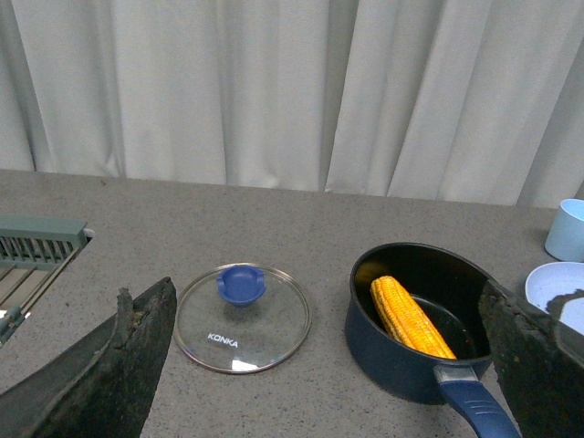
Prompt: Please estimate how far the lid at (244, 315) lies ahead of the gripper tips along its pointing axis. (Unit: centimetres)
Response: 25 cm

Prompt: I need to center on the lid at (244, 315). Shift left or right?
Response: left

